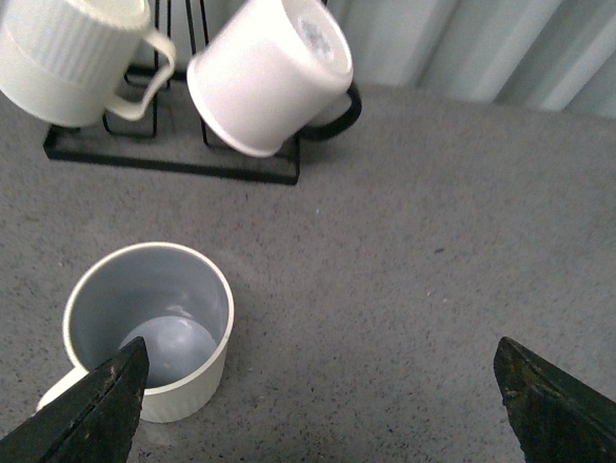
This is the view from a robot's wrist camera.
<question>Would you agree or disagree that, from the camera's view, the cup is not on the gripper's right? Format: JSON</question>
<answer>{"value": "agree"}</answer>
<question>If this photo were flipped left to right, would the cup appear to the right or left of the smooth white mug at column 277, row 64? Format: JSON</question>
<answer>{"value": "right"}</answer>
